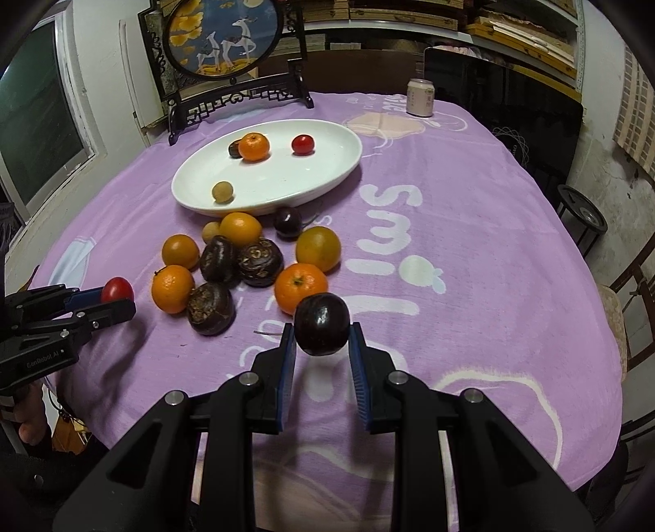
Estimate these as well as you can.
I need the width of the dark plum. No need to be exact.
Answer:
3 centimetres
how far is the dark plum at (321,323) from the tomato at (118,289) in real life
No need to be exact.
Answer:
17 centimetres
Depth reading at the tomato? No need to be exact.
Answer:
15 centimetres
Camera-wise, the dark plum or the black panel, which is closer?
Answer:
the dark plum
